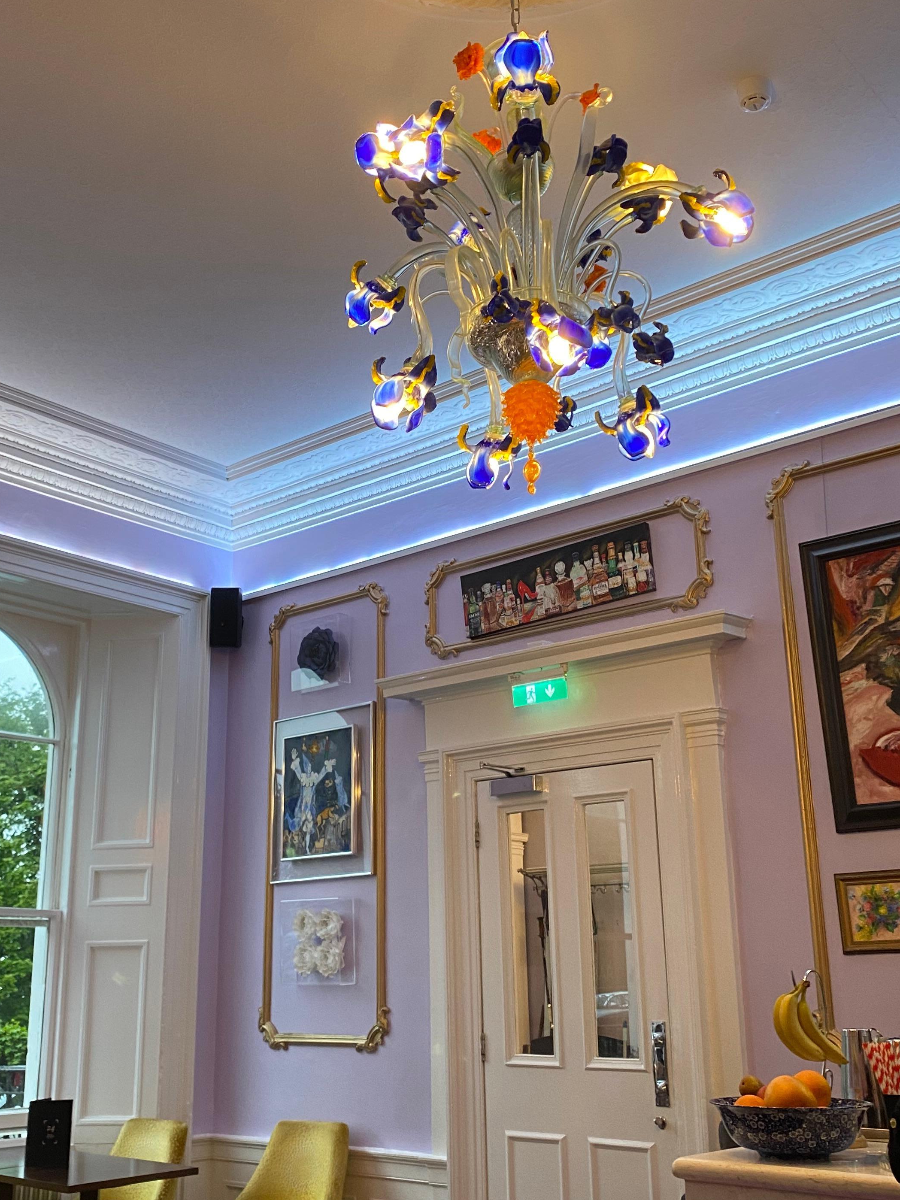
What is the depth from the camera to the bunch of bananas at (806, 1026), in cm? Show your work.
Opposite edges: (807, 972), (844, 1063)
Physical size across the line of sight ≈ 18.0 cm
Apparent size = √((844 - 807)² + (1063 - 972)²) = 98 px
Focal length ≈ 1290 px
Depth = focal length × physical size / apparent size = 1290 × 18.0 / 98 = 236.9 cm
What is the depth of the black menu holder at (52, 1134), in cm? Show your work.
Opposite edges: (50, 1099), (45, 1168)
Physical size across the line of sight ≈ 26.9 cm
Apparent size = √((50 - 45)² + (1168 - 1099)²) = 69 px
Depth = focal length × physical size / apparent size = 1290 × 26.9 / 69 = 502.9 cm
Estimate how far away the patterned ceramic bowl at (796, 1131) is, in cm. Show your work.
Opposite edges: (710, 1103), (864, 1107)
Physical size across the line of sight ≈ 24.5 cm
Apparent size = √((864 - 710)² + (1107 - 1103)²) = 154 px
Depth = focal length × physical size / apparent size = 1290 × 24.5 / 154 = 205.2 cm
